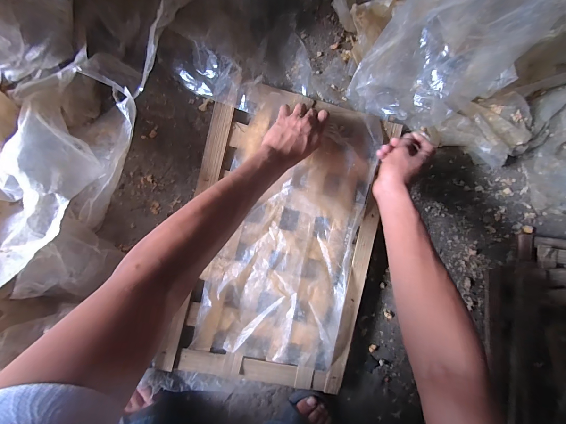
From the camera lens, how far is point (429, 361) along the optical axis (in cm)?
28.1

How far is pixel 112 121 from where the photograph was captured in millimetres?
461

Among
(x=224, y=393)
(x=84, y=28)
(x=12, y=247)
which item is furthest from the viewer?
(x=224, y=393)

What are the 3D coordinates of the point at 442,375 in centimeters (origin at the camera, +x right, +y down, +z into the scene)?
(15.8, 16.2, 26.2)

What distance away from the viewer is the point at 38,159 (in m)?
0.335

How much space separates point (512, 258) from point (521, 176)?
173 mm

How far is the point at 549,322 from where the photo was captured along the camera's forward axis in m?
0.470

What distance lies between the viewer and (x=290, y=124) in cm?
41.7

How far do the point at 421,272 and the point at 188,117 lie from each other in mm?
451

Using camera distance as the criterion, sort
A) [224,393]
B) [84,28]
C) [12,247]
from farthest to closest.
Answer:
[224,393] → [84,28] → [12,247]

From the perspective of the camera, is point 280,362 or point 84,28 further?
point 280,362

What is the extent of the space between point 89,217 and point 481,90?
2.313 feet

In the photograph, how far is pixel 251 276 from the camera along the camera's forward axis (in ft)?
1.611

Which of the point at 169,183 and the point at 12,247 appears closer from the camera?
the point at 12,247

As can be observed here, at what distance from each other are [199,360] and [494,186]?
692 millimetres

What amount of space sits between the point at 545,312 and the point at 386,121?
1.477 ft

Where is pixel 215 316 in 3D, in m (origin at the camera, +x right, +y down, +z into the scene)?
(-0.123, 0.192, 0.484)

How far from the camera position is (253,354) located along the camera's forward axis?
1.628 ft

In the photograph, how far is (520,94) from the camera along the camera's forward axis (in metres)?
0.501

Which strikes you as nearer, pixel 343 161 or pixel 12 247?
pixel 12 247

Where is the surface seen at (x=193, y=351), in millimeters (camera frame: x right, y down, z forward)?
(-165, 258, 487)

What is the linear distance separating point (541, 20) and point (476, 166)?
0.249 meters

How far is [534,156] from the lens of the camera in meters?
0.554
